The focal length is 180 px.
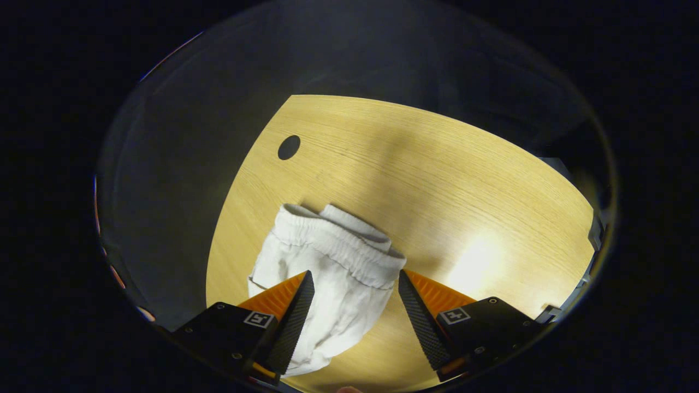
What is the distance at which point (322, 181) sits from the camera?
23.4 cm

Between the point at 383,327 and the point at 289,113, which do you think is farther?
the point at 289,113

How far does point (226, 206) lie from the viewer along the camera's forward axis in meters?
0.329

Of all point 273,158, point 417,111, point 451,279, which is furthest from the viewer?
point 273,158

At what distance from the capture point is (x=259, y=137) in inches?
13.36

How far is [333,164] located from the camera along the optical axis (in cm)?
23.3

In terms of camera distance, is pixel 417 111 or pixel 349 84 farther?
pixel 349 84

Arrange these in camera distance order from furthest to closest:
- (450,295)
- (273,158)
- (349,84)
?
(349,84), (273,158), (450,295)

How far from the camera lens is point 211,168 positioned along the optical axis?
0.267 meters

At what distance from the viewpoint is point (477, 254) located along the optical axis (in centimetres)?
13.9

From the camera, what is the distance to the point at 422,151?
18.9cm

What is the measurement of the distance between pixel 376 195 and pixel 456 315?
0.162m

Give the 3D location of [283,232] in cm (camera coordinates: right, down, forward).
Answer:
(-7.7, 4.1, 18.6)

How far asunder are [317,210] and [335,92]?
0.366 meters

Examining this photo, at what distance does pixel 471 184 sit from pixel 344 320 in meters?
0.215

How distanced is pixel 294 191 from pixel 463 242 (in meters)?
0.232

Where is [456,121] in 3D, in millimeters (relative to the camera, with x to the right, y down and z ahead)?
(140, -118, 178)

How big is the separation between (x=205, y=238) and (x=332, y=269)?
0.372 metres

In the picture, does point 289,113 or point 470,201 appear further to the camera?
point 289,113

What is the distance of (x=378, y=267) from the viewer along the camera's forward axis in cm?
15.4

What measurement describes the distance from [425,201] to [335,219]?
104 mm

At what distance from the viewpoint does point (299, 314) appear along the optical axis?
0.087 meters

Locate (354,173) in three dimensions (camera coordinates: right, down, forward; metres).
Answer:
(0.005, -0.040, 0.217)
